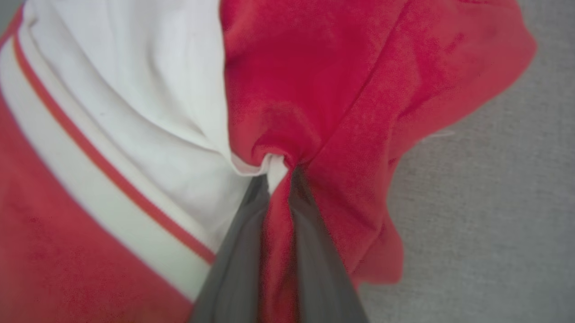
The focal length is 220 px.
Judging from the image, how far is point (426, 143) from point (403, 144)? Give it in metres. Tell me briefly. The actual distance between point (426, 143) and point (403, 144) is close to 0.011 m.
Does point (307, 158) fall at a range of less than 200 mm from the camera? yes
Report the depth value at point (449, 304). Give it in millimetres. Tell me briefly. In camera coordinates, point (449, 304) has a depth of 102 mm.
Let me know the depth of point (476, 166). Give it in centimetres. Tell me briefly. Point (476, 166) lies at roughly 9.6 cm from the camera.
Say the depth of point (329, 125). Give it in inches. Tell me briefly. Relative to the camera, point (329, 125) sits at a depth of 3.8 in.
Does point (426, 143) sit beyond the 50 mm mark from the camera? yes
